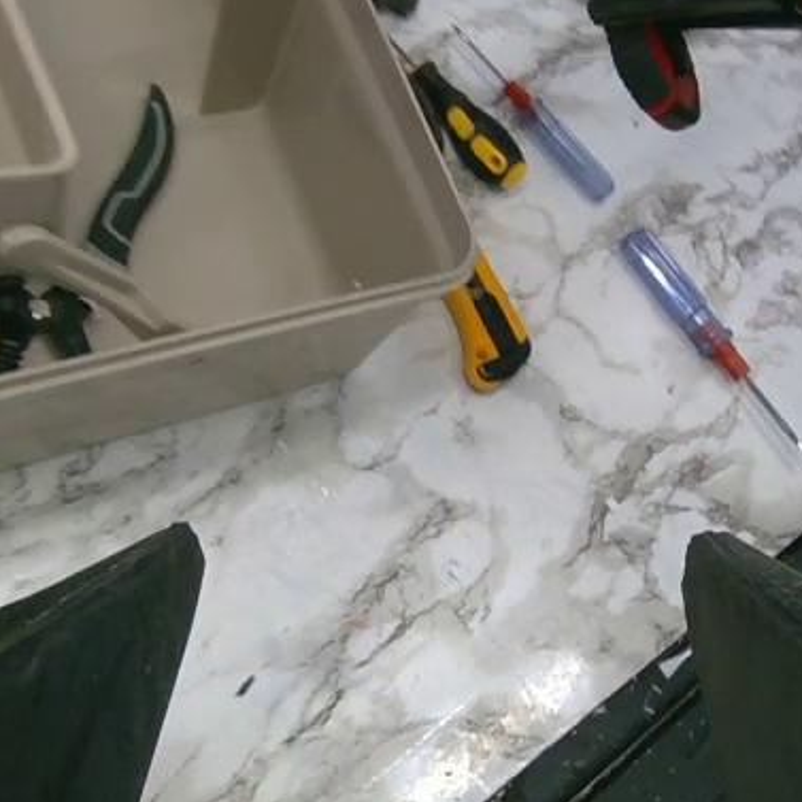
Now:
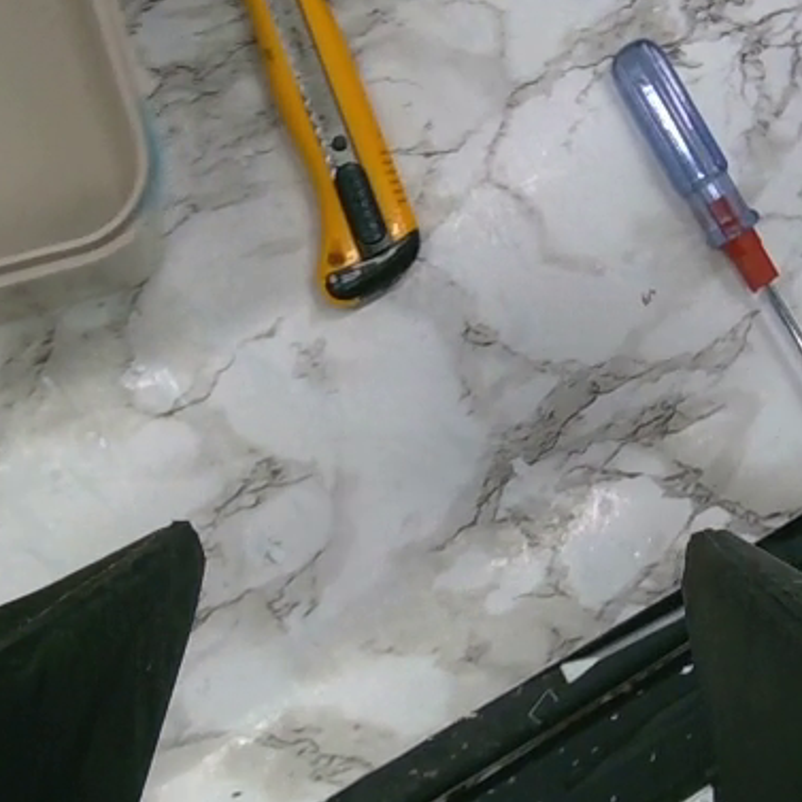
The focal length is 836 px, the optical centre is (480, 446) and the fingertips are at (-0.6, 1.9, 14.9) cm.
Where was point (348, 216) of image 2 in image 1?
[487, 328]
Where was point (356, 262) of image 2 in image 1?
[497, 357]
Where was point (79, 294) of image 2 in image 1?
[300, 382]
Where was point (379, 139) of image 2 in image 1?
[497, 281]
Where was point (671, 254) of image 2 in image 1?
[679, 361]
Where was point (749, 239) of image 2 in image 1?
[729, 347]
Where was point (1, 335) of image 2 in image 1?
[246, 410]
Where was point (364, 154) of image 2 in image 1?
[492, 289]
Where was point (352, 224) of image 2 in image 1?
[490, 333]
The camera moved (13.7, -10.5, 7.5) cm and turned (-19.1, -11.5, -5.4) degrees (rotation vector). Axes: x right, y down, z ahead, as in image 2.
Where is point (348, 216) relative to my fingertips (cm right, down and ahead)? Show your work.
Match in image 1: (487, 328)
Lens distortion: small
Corrected for the turn = (487, 328) rotated by (19.1, 11.5, 5.4) degrees = (697, 20)
Shift in x = 697 - 348 = 349 px
Pixels from centre = 697 - 480 = 217 px
Depth = (focal length * move right - pixels from centre * move ahead) / shift = (836 * 13.7 - 217 * 7.5) / 349 = (11453.2 - 1627.5) / 349 = 9825.7 / 349 = 28.2 cm
Right of the camera = (x - centre x) * depth / focal length = (348 - 480) * 28.2 / 836 = -4.5 cm
Down from the camera = (y - centre y) * depth / focal length = (216 - 446) * 28.2 / 836 = -7.8 cm
From the fingertips = (right, down, depth) - fingertips = (-4.5, -7.8, 28.2) - (-0.6, 1.9, 14.9) = (-3.9, -9.7, 13.3) cm
Would closing now pinch that exact spot? no
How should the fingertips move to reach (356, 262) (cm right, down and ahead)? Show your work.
Match in image 1: (497, 357)
Lens distortion: small
Corrected for the turn = (497, 357) rotated by (19.1, 11.5, 5.4) degrees = (704, 57)
Shift in x = 704 - 356 = 348 px
Pixels from centre = 704 - 480 = 224 px
Depth = (focal length * move right - pixels from centre * move ahead) / shift = (836 * 13.7 - 224 * 7.5) / 348 = (11453.2 - 1680) / 348 = 9773.2 / 348 = 28.1 cm
Right of the camera = (x - centre x) * depth / focal length = (356 - 480) * 28.1 / 836 = -4.2 cm
Down from the camera = (y - centre y) * depth / focal length = (262 - 446) * 28.1 / 836 = -6.2 cm
From the fingertips = (right, down, depth) - fingertips = (-4.2, -6.2, 28.1) - (-0.6, 1.9, 14.9) = (-3.6, -8.1, 13.2) cm
Would closing now pinch that exact spot? no
